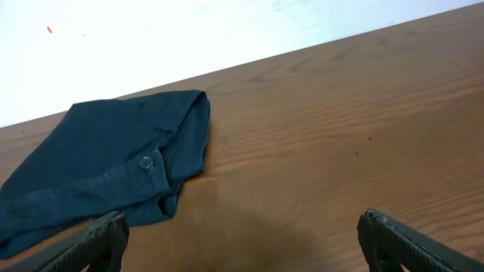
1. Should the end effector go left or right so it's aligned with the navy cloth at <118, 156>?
left
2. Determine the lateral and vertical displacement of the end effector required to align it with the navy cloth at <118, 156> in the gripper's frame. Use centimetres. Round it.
18 to the left, 10 down
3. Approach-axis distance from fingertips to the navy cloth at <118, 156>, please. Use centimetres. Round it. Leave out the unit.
22
